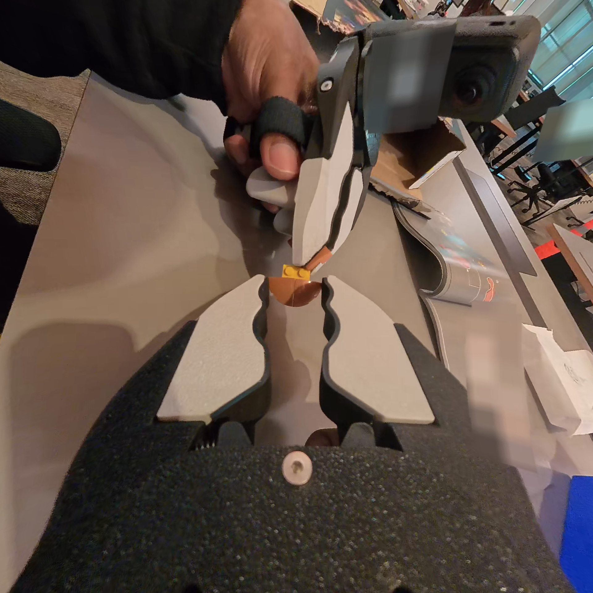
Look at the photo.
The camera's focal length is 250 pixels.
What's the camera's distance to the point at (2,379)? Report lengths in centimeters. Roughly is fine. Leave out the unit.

11

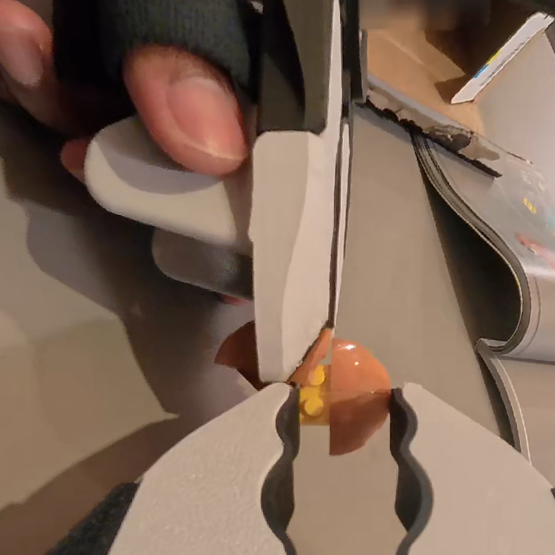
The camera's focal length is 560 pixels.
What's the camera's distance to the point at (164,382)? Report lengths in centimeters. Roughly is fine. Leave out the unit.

18

